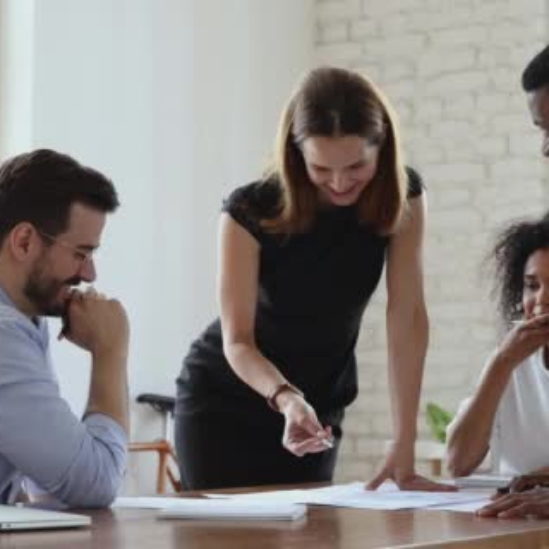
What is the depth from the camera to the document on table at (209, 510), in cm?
201.2
